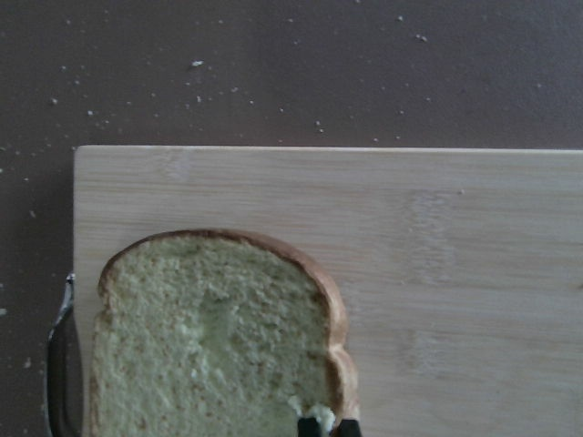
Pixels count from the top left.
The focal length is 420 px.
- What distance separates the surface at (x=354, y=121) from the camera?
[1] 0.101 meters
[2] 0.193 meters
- [2]
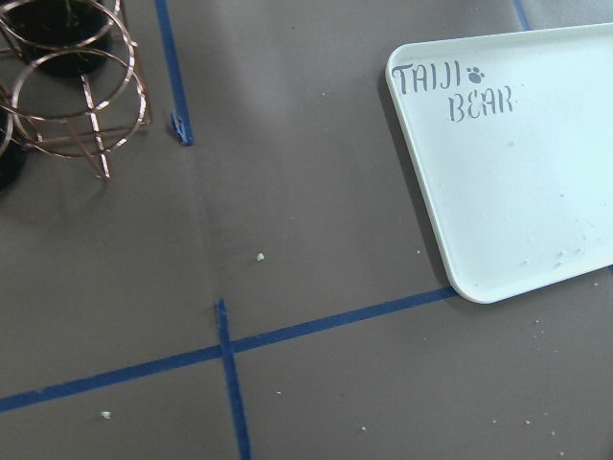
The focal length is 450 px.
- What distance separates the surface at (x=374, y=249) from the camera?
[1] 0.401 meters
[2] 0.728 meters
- [1]
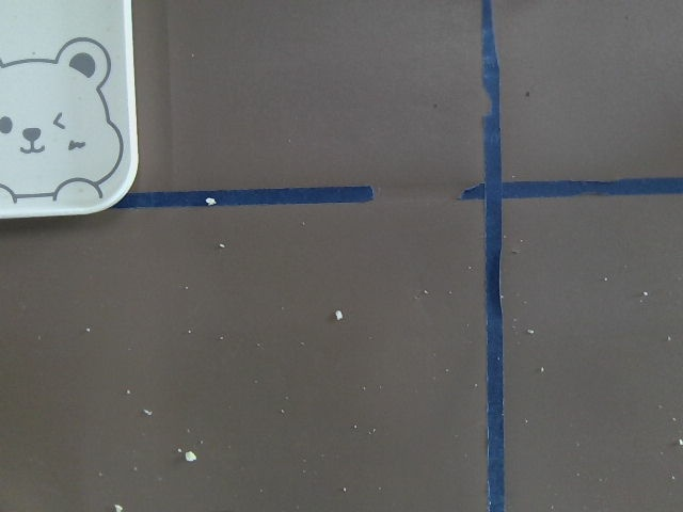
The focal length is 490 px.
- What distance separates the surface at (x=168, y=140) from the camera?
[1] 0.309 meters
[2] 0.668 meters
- [1]
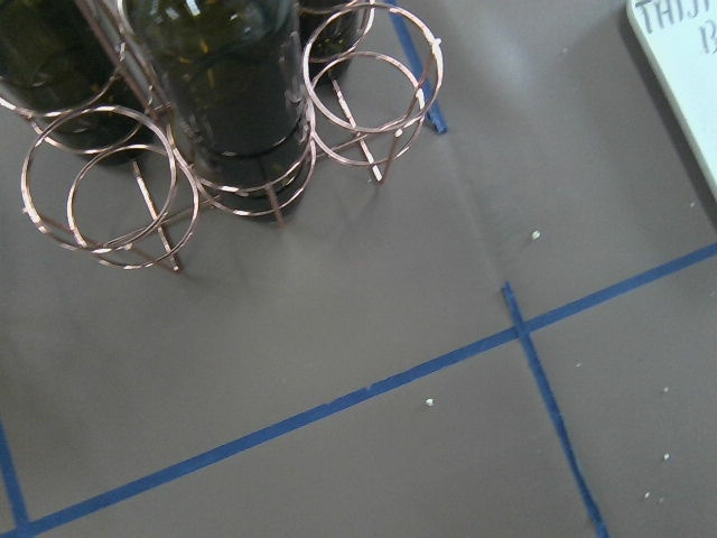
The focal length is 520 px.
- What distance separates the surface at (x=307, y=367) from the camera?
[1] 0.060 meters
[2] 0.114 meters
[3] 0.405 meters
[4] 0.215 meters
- [3]
